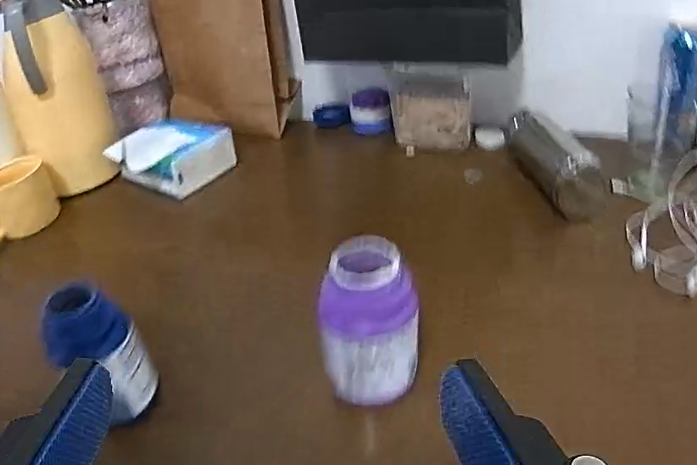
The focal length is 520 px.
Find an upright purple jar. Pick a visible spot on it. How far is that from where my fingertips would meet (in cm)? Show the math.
Where the fingertips would meet: at (282, 366), depth ≈ 12.9 cm
Upright purple jar: at (370, 335), depth ≈ 29.5 cm
Ahead = object depth − fingertip depth = 29.5 − 12.9 = 16.6 cm
Right of the fingertips ≈ 5.2 cm
Down from the fingertips ≈ 2.9 cm
Straight-line distance = √(ahead² + right² + down²) = √(16.6² + 5.2² + 2.9²) = 17.6 cm
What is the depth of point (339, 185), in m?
0.591
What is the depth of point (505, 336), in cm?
35.8
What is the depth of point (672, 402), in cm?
26.6
